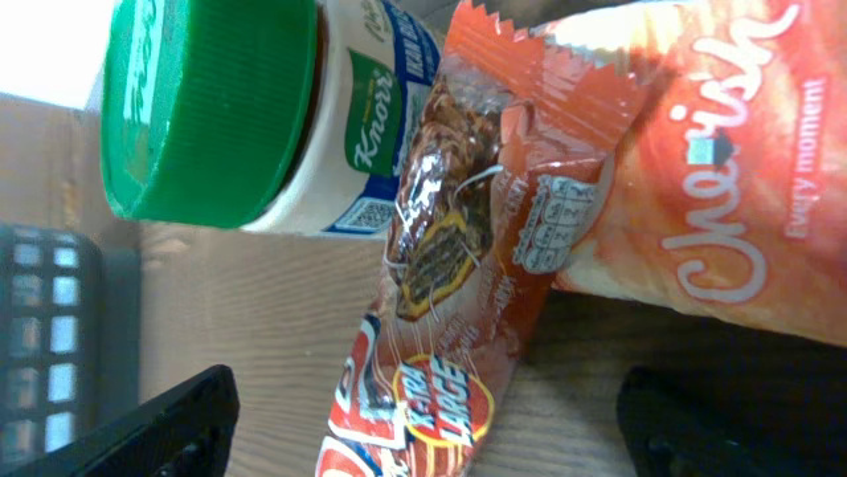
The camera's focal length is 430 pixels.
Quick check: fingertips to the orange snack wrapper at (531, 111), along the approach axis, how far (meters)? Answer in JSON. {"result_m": 0.007}
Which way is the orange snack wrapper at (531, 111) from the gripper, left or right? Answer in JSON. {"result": "right"}
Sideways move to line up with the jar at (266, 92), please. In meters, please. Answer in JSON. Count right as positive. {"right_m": -0.028}
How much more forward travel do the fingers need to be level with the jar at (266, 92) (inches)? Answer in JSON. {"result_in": 0.4}
